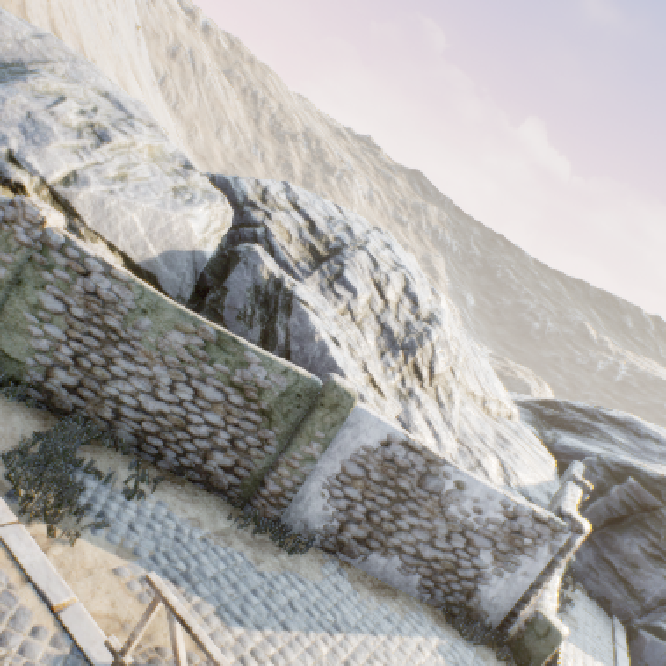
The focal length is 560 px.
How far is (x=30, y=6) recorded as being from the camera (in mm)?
31536

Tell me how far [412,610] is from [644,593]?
11.0 meters

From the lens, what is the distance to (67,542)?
7.73 metres

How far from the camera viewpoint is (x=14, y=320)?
32.5 ft

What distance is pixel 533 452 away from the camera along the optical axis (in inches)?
856

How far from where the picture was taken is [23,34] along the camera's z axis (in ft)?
48.8

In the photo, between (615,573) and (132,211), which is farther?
(615,573)

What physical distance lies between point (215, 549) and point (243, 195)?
1197 cm

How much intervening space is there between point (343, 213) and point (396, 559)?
15.7 m

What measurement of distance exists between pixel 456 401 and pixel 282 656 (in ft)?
40.4

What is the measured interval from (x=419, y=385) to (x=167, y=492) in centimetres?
1007

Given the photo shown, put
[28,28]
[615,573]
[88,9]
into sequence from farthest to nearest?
[88,9], [615,573], [28,28]

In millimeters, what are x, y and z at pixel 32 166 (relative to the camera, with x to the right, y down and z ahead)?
(-5793, -3203, 10780)

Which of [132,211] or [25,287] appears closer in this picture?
[25,287]

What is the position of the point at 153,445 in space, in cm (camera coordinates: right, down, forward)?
(-344, 216, 1065)

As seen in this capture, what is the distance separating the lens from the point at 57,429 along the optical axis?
980 cm

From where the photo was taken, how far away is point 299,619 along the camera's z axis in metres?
9.10

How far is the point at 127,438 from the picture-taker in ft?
34.7

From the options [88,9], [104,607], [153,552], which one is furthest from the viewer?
[88,9]

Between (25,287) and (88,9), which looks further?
(88,9)

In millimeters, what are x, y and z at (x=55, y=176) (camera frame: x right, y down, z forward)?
(-5454, -3056, 10987)

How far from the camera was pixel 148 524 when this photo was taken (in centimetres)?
906

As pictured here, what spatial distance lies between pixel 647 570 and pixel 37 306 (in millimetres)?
19585
